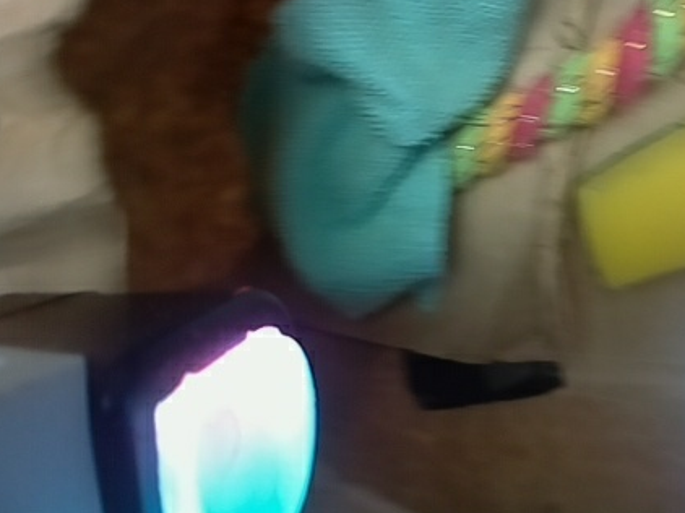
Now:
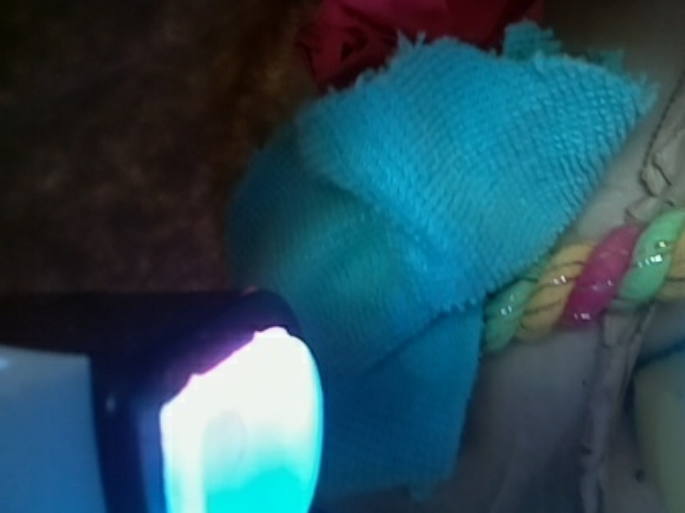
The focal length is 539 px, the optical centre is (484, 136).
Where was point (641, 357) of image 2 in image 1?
[579, 174]
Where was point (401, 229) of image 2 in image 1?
[368, 89]
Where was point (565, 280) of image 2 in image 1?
[507, 120]
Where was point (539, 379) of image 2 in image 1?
[505, 205]
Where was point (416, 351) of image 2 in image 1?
[402, 189]
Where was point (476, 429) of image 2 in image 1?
[463, 251]
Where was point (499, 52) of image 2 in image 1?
out of view
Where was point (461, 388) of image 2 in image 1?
[439, 210]
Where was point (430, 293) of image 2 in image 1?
[399, 133]
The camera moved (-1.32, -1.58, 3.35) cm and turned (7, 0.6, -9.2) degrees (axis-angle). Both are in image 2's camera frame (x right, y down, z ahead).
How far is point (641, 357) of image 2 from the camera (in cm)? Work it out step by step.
In image 1: (579, 174)
Lens distortion: small
With the camera's turn undone = (579, 174) rotated by (-7, -0.6, 9.2) degrees = (562, 255)
Disparity in y = 255 - 357 = -102 px
Pixels from centre = 255 - 136 = 119 px
Depth = (focal length * move down - pixels from centre * move ahead) / disparity = (539 * (-1.58) - 119 * 3.35) / (-102) = (-851.62 - 398.65) / (-102) = -1250.27 / (-102) = 12.3 cm
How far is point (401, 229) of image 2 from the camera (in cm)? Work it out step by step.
In image 1: (368, 89)
Lens distortion: small
With the camera's turn undone = (368, 89) rotated by (-7, -0.6, 9.2) degrees = (366, 136)
Disparity in y = 136 - 229 = -93 px
Pixels from centre = 136 - 136 = 0 px
Depth = (focal length * move down - pixels from centre * move ahead) / disparity = (539 * (-1.58) - 0 * 3.35) / (-93) = (-851.62 - 0) / (-93) = -851.62 / (-93) = 9.2 cm
